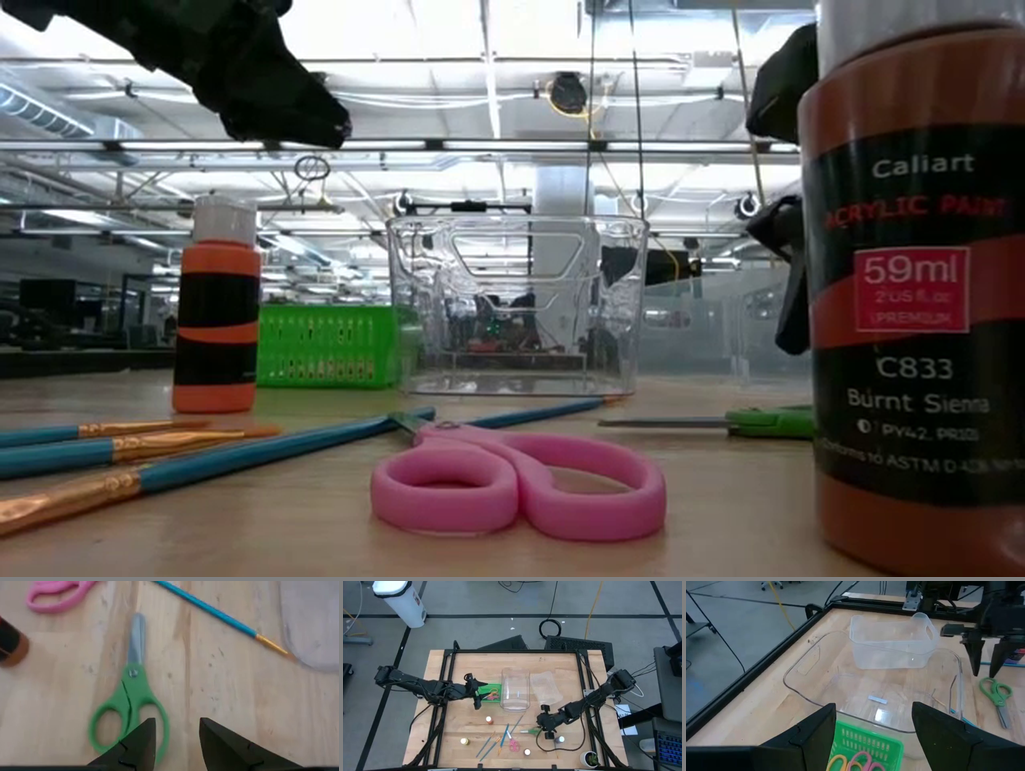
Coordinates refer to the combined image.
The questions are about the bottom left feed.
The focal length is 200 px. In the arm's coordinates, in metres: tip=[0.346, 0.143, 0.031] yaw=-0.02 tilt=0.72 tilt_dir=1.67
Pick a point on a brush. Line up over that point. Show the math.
Brush: at (219, 616)
Going straight down, the gripper lands at: (177, 733)
Offset right in the picture ≈ 0.037 m
Offset up in the picture ≈ 0.095 m
Picture right, in the arm's axes = (cos(yaw), sin(yaw)) = (cos(-0.02), sin(-0.02)) = (1.000, -0.020)
Picture up, in the arm's axes = (-sin(yaw), cos(yaw)) = (0.020, 1.000)
Move = offset right × picture right + offset up × picture up = 0.037 × (1.000, -0.020) + 0.095 × (0.020, 1.000) = (0.039, 0.094) m
Target = tip + move = (0.346, 0.143) + (0.039, 0.094) = (0.385, 0.237) m
Length of the move = √(0.039² + 0.094²) = 0.102 m
Lined up before moving (within 0.02 m)? 0.102 ≥ 0.02, so no
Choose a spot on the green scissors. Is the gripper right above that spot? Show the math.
Green scissors: at (128, 707)
Going straight down, the gripper lands at: (177, 733)
Offset right in the picture ≈ -0.035 m
Offset up in the picture ≈ 0.018 m
Picture right, in the arm's axes = (cos(yaw), sin(yaw)) = (cos(-0.02), sin(-0.02)) = (1.000, -0.020)
Picture up, in the arm's axes = (-sin(yaw), cos(yaw)) = (0.020, 1.000)
Move = offset right × picture right + offset up × picture up = -0.035 × (1.000, -0.020) + 0.018 × (0.020, 1.000) = (-0.035, 0.019) m
Target = tip + move = (0.346, 0.143) + (-0.035, 0.019) = (0.311, 0.162) m
Length of the move = √((-0.035)² + 0.019²) = 0.040 m
Lined up (within 0.02 m)? 0.040 ≥ 0.02, so no
